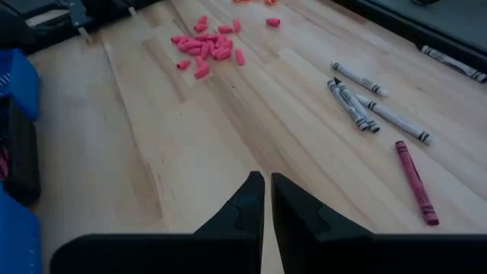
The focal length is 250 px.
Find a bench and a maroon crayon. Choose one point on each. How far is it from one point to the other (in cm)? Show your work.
Bench: pixel (152, 152), depth ≈ 29.7 cm
Maroon crayon: pixel (415, 183), depth ≈ 22.2 cm
Gap across the image ≈ 26.5 cm
Depth gap = 29.7 - 22.2 = 7.5 cm
Straight-line distance = √(gap across the image² + depth gap²) = √(26.5² + 7.5²) = 27.5 cm
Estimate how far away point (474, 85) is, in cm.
27.8
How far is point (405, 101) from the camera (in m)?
0.281
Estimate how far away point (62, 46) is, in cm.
48.8
